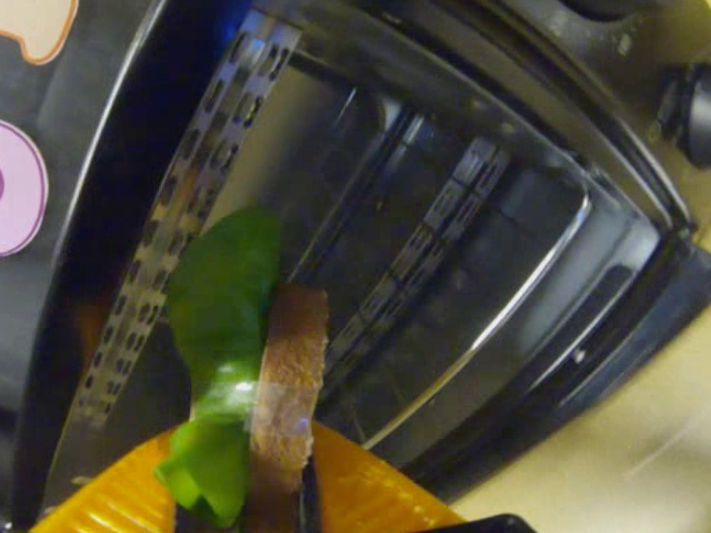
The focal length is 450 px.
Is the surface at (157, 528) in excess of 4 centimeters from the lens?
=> Yes.
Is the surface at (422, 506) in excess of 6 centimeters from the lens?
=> Yes.
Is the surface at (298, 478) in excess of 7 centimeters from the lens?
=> Yes.
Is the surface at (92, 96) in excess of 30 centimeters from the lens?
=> Yes.
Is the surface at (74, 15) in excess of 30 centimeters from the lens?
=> Yes.
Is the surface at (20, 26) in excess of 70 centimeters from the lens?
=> No.
